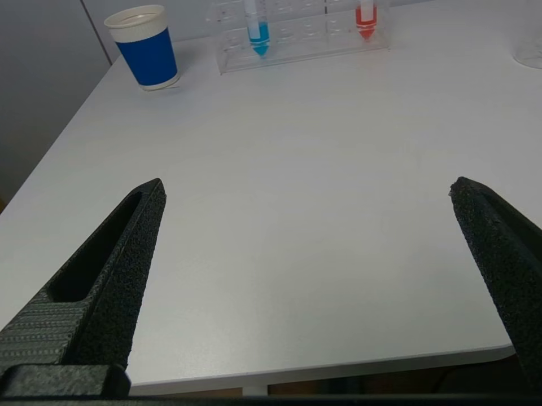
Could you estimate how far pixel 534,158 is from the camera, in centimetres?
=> approximately 29.9 cm
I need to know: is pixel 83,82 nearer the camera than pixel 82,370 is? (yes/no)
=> no
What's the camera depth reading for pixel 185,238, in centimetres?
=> approximately 29.6 cm
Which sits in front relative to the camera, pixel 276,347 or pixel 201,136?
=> pixel 276,347
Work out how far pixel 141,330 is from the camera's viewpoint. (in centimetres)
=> approximately 24.2 cm
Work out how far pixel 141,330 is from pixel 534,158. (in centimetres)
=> approximately 33.6 cm
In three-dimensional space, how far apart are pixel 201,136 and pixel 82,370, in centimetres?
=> approximately 36.2 cm
